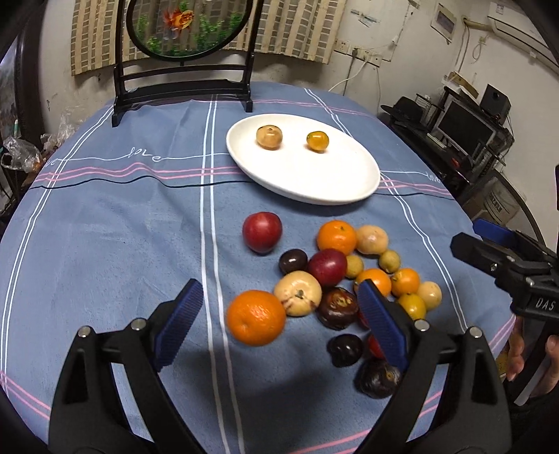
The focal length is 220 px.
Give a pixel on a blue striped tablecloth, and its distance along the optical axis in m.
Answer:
[105, 244], 0.183 m

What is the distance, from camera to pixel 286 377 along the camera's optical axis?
14.3cm

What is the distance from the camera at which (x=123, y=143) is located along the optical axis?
1.006ft

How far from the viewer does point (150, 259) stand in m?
0.188

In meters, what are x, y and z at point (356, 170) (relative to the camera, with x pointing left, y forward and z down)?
(-0.136, 0.353, -0.089)

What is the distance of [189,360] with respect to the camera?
0.137 metres

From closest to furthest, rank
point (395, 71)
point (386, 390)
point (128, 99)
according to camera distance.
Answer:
point (386, 390) → point (128, 99) → point (395, 71)

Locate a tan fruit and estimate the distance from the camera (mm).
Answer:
(269, 137), 330 mm

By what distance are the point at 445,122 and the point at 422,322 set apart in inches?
66.86

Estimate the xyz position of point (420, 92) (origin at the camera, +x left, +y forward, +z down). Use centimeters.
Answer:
(-105.7, 112.1, -96.5)

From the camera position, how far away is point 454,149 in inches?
41.13

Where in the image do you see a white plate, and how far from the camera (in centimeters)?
[314,182], 31.4 centimeters

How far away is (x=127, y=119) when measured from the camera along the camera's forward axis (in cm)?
37.0

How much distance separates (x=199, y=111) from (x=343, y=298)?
0.471m

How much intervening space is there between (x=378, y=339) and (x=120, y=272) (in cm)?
22.6

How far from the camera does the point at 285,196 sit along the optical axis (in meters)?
0.287

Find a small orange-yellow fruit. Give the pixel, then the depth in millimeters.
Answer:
[317, 140], 357 millimeters

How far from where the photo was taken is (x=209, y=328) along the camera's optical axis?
0.161 metres

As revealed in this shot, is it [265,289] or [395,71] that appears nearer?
[265,289]

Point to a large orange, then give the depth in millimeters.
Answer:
[256, 317], 143 millimeters

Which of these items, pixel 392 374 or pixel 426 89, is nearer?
pixel 392 374

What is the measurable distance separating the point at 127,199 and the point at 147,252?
8.3cm
